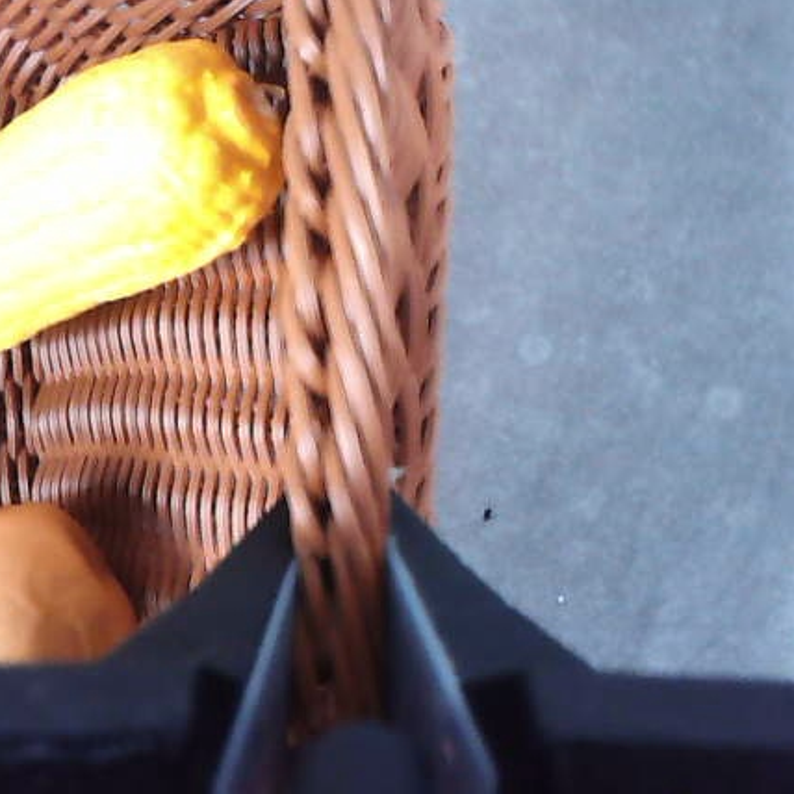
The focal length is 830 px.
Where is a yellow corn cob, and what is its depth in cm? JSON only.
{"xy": [143, 171], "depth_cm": 14.9}
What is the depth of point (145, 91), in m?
0.150
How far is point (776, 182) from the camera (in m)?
0.279
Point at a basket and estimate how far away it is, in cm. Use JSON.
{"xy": [268, 377], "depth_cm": 18.3}
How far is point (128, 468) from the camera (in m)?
0.205
